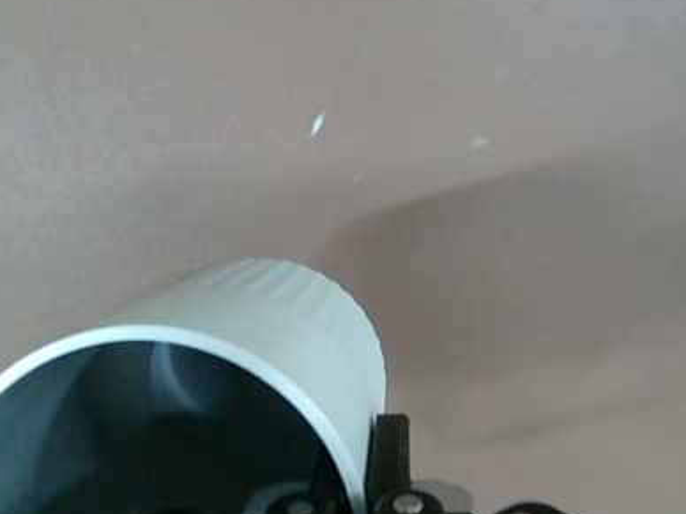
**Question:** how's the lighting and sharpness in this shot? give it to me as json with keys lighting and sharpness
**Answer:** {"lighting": "soft and a bit dim, with a soft shadow on the surface", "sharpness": "a little soft and grainy"}

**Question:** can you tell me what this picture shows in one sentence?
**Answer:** a white, round, hollow object with a dark inside and ridges near its far end sits next to some black gripper parts, in front of a plain pinkish-beige surface with a soft shadow on it.

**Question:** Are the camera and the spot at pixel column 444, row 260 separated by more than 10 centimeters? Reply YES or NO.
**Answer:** YES

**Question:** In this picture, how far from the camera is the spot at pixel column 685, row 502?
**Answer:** Roughly 27.3 centimeters

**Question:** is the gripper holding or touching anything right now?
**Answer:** it looks like a black gripper part is up against the side of a white, cup-like cylinder with a dark inside.

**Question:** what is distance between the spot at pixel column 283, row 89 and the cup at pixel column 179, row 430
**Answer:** Roughly 12.4 centimeters

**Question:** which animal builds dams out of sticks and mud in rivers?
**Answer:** that's the beaver.

